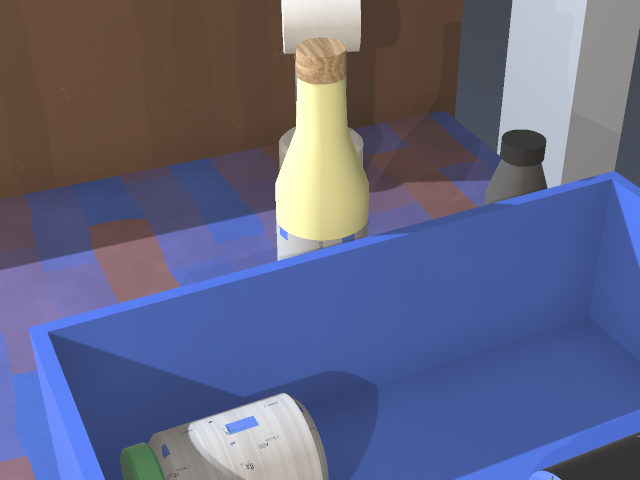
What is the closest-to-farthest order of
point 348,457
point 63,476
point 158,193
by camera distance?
1. point 63,476
2. point 348,457
3. point 158,193

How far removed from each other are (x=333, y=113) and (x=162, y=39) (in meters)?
0.335

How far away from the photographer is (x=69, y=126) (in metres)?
0.886

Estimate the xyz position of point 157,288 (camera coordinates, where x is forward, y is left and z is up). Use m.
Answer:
(0.779, 0.127, -0.038)

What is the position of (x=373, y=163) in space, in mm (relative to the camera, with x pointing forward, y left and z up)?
(947, -51, 73)

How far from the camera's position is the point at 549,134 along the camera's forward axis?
6.098 ft

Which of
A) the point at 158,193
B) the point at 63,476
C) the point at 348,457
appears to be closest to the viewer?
the point at 63,476

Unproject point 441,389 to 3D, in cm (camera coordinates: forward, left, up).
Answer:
(67.4, -8.2, -10.1)

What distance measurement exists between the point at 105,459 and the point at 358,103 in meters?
0.502

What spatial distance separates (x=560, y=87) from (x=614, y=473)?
4.459 ft

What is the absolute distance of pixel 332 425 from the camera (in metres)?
0.646

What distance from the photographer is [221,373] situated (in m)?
0.611

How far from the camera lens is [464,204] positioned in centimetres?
88.2

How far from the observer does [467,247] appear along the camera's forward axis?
0.650 metres

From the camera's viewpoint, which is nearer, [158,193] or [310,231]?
[310,231]

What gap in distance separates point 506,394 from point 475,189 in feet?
0.914

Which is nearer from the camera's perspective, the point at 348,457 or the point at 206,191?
the point at 348,457

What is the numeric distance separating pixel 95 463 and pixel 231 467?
0.095m

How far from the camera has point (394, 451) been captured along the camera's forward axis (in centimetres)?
62.6

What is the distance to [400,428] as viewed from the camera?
643 mm

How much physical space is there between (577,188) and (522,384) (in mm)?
137

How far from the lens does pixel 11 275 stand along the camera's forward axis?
796 millimetres

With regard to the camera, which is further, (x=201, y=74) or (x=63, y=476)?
(x=201, y=74)
